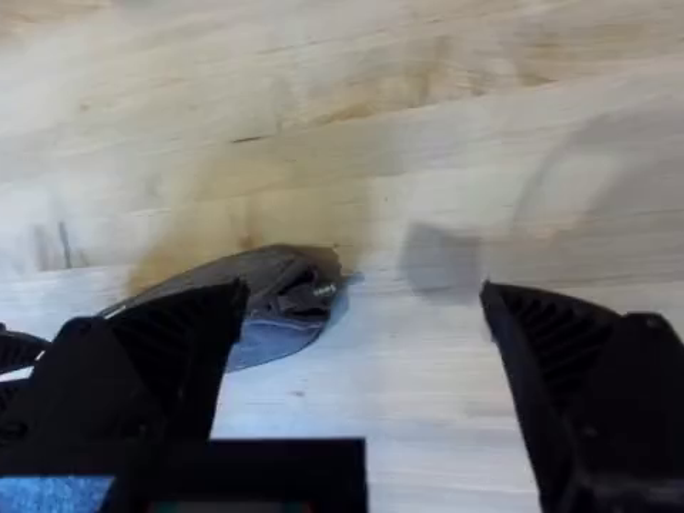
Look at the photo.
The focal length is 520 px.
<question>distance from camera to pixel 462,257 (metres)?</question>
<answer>Approximately 0.37 m.</answer>
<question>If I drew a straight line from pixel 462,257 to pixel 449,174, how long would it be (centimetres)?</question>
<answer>Approximately 6 cm.</answer>
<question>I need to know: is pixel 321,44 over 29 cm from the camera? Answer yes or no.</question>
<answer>Yes.</answer>
